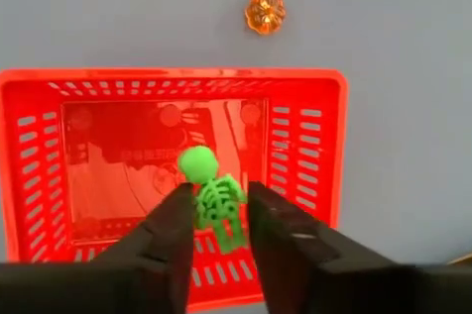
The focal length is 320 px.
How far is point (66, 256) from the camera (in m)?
0.180
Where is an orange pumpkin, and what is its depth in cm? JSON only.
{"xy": [266, 11], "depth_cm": 18.8}
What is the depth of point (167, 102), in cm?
18.8
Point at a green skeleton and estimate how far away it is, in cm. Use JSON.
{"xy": [213, 193], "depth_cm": 10.4}
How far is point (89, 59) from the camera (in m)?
0.181
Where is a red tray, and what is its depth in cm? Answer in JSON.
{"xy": [25, 164], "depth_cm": 13.7}
